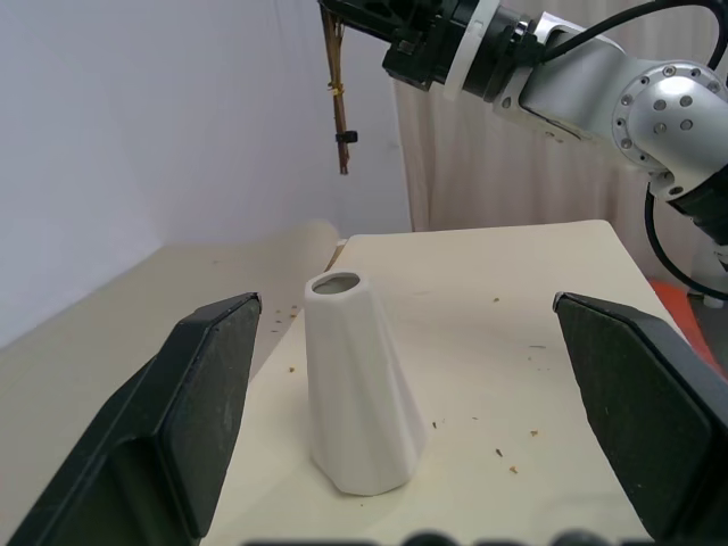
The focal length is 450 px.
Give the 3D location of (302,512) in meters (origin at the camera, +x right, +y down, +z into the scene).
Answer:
(-0.043, 0.164, 0.307)

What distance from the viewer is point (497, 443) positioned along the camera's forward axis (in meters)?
0.331

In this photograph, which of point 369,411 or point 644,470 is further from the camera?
point 369,411

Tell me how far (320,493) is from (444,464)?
0.092 metres

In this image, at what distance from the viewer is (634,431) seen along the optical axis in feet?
0.243

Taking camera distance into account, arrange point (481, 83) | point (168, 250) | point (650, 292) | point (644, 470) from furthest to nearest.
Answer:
point (168, 250) > point (650, 292) > point (481, 83) > point (644, 470)

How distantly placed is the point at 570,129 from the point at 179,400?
10.49 inches

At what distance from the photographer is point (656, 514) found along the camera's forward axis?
0.224ft

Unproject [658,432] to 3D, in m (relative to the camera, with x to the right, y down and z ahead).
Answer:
(0.045, 0.024, 0.068)

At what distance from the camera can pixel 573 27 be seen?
24.1cm

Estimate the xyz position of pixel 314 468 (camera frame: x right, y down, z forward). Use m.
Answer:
(-0.037, 0.147, 0.340)

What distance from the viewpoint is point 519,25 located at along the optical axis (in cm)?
24.4

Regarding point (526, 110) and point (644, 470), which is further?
point (526, 110)

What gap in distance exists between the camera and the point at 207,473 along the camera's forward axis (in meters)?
0.070

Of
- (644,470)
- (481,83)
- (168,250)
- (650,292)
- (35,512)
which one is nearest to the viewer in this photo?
(35,512)

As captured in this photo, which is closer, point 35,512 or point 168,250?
point 35,512

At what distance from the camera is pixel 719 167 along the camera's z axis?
230mm

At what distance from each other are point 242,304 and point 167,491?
3.9 centimetres

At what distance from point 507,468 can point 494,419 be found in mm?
47

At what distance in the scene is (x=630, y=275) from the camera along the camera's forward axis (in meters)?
0.510

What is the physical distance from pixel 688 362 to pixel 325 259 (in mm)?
657

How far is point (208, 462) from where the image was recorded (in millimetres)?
71

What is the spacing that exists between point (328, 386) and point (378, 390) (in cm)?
3.2
